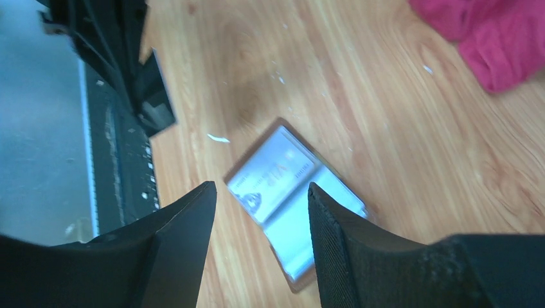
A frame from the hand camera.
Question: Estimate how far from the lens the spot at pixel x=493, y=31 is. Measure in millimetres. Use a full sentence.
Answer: From the lens, the spot at pixel x=493, y=31 is about 241 mm away.

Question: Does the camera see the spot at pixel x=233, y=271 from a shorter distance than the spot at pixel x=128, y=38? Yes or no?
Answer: No

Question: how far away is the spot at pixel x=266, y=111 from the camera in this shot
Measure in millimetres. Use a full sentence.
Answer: The spot at pixel x=266, y=111 lies at roughly 329 mm from the camera.

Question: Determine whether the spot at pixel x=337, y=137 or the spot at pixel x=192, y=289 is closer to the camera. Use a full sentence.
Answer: Of the spot at pixel x=337, y=137 and the spot at pixel x=192, y=289, the camera is closer to the spot at pixel x=192, y=289.

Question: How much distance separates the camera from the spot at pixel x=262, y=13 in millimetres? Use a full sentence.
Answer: The camera sees the spot at pixel x=262, y=13 at a depth of 355 mm.

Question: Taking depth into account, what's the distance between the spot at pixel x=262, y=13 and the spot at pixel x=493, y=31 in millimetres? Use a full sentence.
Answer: The real-world distance between the spot at pixel x=262, y=13 and the spot at pixel x=493, y=31 is approximately 247 mm.

